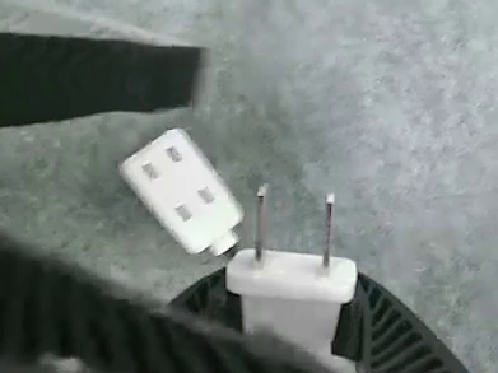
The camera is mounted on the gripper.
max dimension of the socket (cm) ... 6
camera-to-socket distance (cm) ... 25
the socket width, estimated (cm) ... 3
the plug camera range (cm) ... 13
